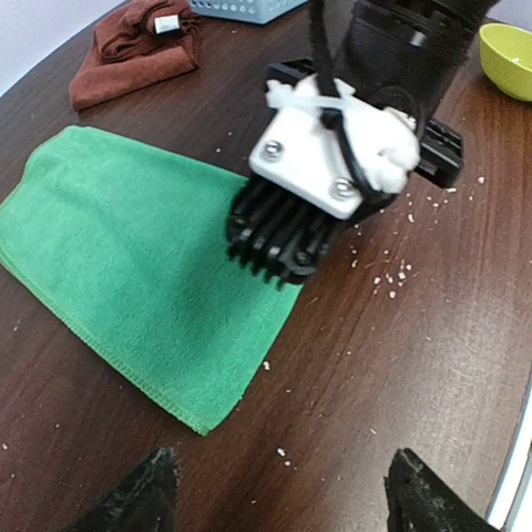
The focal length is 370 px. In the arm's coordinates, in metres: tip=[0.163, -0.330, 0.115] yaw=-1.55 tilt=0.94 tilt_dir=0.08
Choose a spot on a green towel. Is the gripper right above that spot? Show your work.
Green towel: at (110, 227)
Going straight down, the gripper lands at: (296, 470)
Offset right in the image ≈ -0.136 m
Offset up in the image ≈ 0.160 m
Image right, in the arm's axes = (cos(yaw), sin(yaw)) = (cos(-1.55), sin(-1.55)) = (0.021, -1.000)
Image up, in the arm's axes = (-sin(yaw), cos(yaw)) = (1.000, 0.021)
Move = offset right × image right + offset up × image up = -0.136 × (0.021, -1.000) + 0.160 × (1.000, 0.021) = (0.157, 0.139) m
Goal = tip + move = (0.163, -0.330) + (0.157, 0.139) = (0.320, -0.191) m
Length of the move = √(0.157² + 0.139²) = 0.210 m
Lined up (within 0.02 m)? 0.210 ≥ 0.02, so no
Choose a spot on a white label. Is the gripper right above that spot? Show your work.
White label: at (170, 22)
Going straight down, the gripper lands at: (296, 470)
Offset right in the image ≈ -0.121 m
Offset up in the image ≈ 0.397 m
Image right, in the arm's axes = (cos(yaw), sin(yaw)) = (cos(-1.55), sin(-1.55)) = (0.021, -1.000)
Image up, in the arm's axes = (-sin(yaw), cos(yaw)) = (1.000, 0.021)
Move = offset right × image right + offset up × image up = -0.121 × (0.021, -1.000) + 0.397 × (1.000, 0.021) = (0.394, 0.129) m
Goal = tip + move = (0.163, -0.330) + (0.394, 0.129) = (0.557, -0.201) m
Length of the move = √(0.394² + 0.129²) = 0.415 m
Lined up (within 0.02 m)? 0.415 ≥ 0.02, so no
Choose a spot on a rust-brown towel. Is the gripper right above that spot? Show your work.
Rust-brown towel: at (130, 58)
Going straight down, the gripper lands at: (296, 470)
Offset right in the image ≈ -0.184 m
Offset up in the image ≈ 0.406 m
Image right, in the arm's axes = (cos(yaw), sin(yaw)) = (cos(-1.55), sin(-1.55)) = (0.021, -1.000)
Image up, in the arm's axes = (-sin(yaw), cos(yaw)) = (1.000, 0.021)
Move = offset right × image right + offset up × image up = -0.184 × (0.021, -1.000) + 0.406 × (1.000, 0.021) = (0.402, 0.193) m
Goal = tip + move = (0.163, -0.330) + (0.402, 0.193) = (0.565, -0.137) m
Length of the move = √(0.402² + 0.193²) = 0.446 m
Lined up (within 0.02 m)? 0.446 ≥ 0.02, so no
